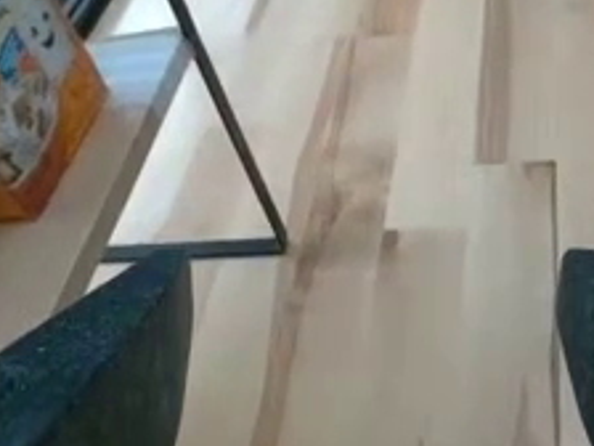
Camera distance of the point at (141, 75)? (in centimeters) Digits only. 34.6
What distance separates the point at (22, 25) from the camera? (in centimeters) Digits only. 29.3
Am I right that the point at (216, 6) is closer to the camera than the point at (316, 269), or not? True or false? False
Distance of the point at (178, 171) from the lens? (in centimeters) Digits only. 53.3
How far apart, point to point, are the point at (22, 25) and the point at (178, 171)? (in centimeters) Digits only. 24.4
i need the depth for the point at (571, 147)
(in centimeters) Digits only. 45.5
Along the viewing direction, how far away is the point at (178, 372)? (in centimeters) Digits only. 10.1
